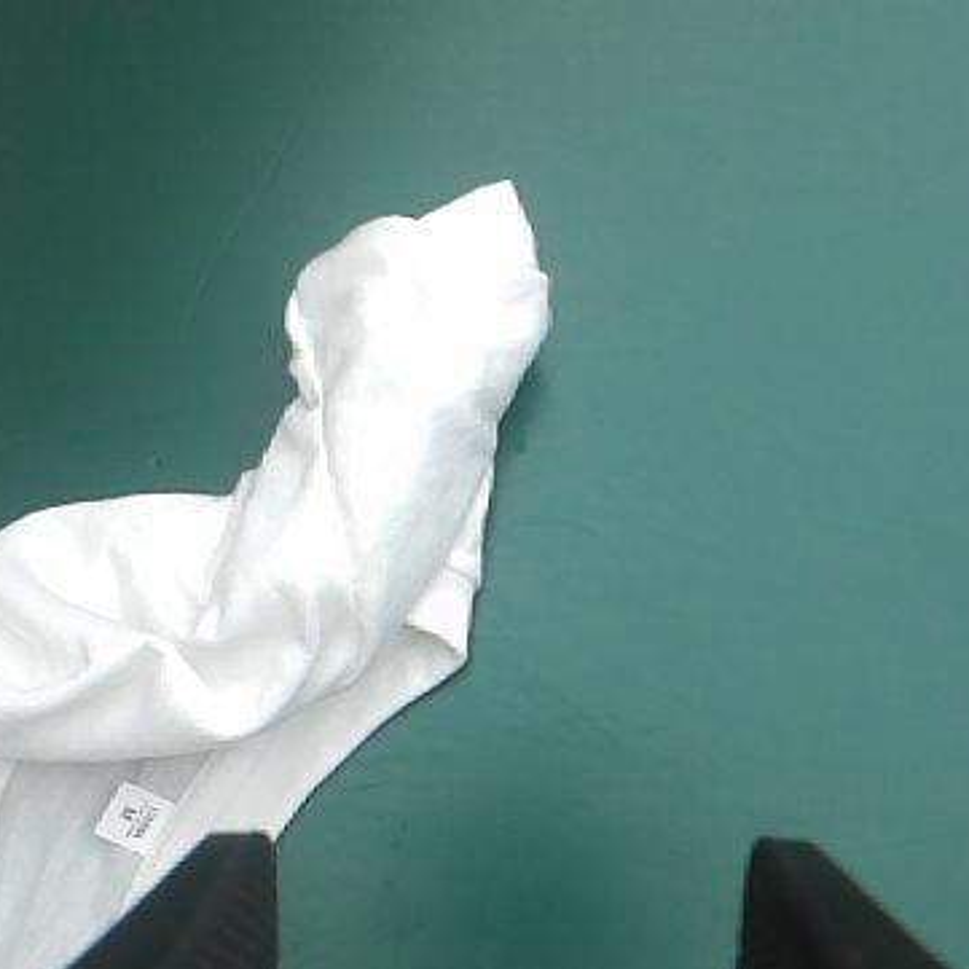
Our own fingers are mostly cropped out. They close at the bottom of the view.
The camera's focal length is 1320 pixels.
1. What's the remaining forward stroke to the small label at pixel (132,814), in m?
0.194 m
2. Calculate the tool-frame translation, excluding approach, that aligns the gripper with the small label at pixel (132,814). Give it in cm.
9.4 cm to the left; 10.3 cm down
